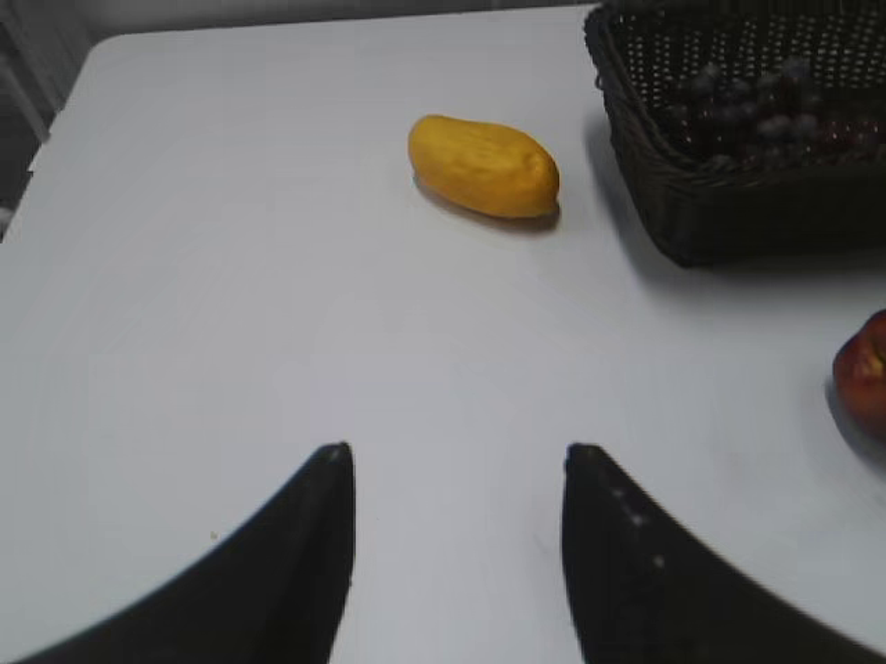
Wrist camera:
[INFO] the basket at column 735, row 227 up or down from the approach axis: down
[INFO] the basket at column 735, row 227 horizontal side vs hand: right
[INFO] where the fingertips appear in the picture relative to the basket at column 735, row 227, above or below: below
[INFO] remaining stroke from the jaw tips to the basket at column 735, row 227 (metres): 0.303
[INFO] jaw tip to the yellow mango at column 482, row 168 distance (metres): 0.364
